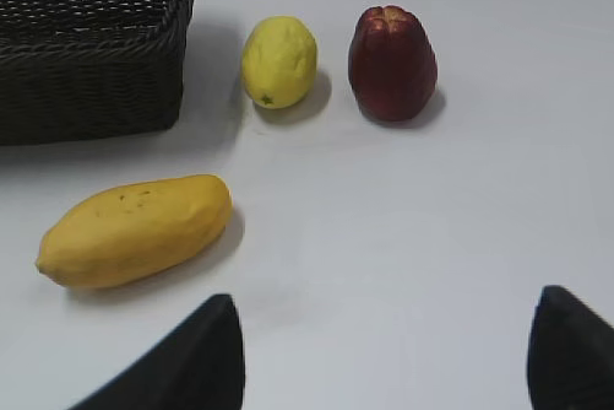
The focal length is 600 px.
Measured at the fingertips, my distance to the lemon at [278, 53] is 38.3 centimetres.
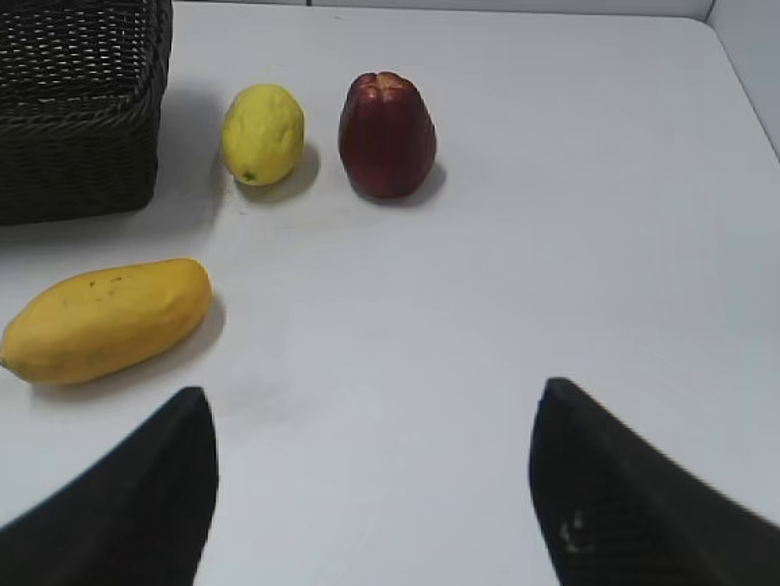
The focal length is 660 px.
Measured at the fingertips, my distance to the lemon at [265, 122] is 38.5 centimetres.
